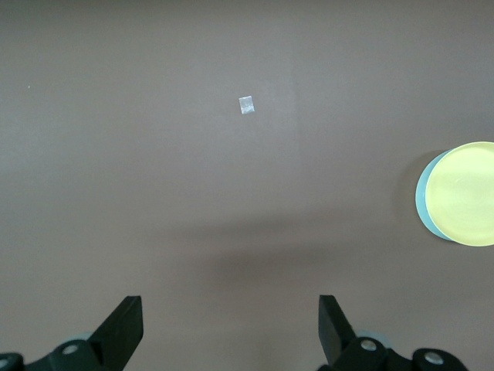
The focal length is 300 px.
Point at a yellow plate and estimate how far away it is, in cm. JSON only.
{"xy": [460, 185], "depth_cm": 54.3}
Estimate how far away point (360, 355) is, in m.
0.10
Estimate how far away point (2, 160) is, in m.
0.59
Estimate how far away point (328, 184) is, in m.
0.57
